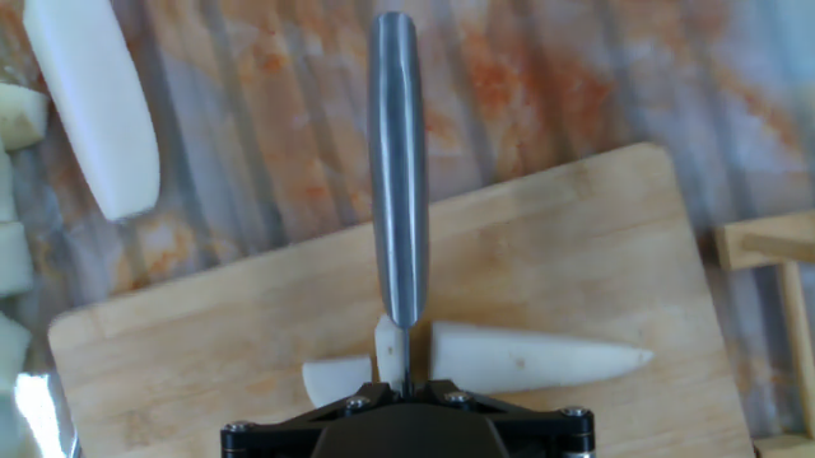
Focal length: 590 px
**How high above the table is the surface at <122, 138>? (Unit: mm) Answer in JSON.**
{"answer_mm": 23}

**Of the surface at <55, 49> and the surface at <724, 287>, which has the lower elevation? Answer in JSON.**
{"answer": "surface at <724, 287>"}

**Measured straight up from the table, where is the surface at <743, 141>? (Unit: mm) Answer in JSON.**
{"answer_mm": 0}

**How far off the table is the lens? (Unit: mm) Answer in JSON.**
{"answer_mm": 315}

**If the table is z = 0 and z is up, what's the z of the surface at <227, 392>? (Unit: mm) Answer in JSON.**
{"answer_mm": 17}

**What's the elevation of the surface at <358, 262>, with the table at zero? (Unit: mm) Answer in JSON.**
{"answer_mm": 18}

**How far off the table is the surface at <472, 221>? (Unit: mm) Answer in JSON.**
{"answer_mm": 18}

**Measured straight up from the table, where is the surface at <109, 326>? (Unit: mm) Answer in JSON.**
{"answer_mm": 16}

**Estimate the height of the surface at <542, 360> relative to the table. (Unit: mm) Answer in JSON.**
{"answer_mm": 35}

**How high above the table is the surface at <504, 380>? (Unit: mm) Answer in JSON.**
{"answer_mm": 38}

